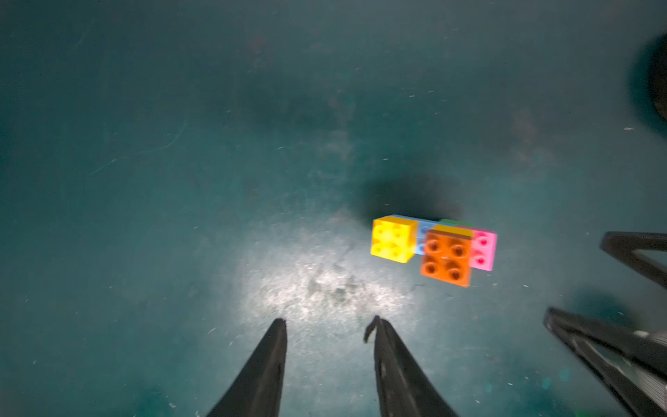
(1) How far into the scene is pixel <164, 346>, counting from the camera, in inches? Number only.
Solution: 9.8
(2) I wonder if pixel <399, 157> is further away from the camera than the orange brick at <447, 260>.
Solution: yes
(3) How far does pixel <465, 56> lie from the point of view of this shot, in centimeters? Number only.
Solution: 25.9
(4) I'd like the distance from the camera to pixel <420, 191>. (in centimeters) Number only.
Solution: 26.5
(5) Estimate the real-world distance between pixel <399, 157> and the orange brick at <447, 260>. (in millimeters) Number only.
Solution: 125
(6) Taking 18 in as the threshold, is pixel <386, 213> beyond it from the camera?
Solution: no
